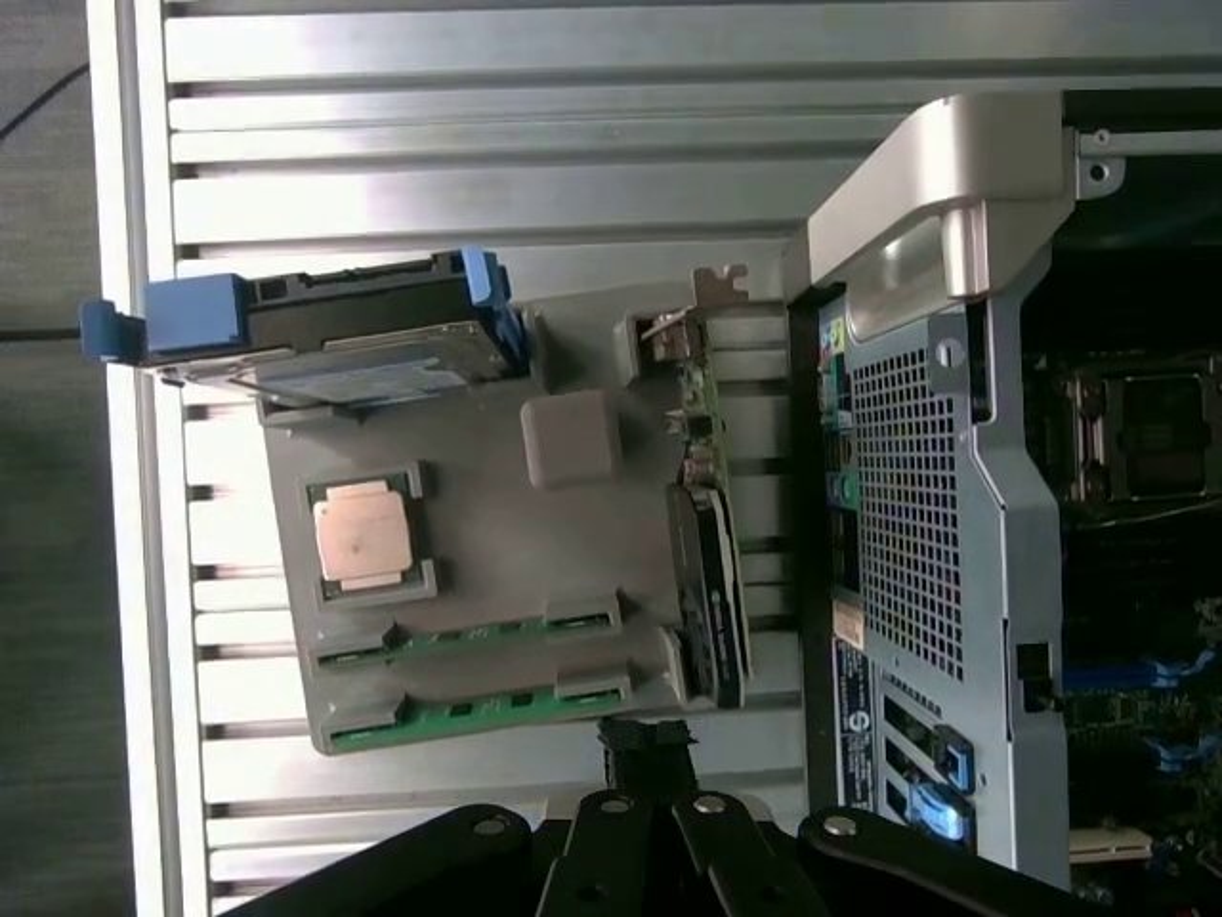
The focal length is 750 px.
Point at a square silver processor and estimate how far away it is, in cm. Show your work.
Pixel: (363, 533)
Endpoints: (355, 483), (370, 587)
Span in the image = √((370 − 355)² + (587 − 483)²) = 105 px
Real span ≈ 5.0 cm
Distance = focal length × real span ÷ span in the image = 750 × 5.0 ÷ 105 = 35.7 cm
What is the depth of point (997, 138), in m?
0.212
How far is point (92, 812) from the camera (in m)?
1.199
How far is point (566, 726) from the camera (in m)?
0.378
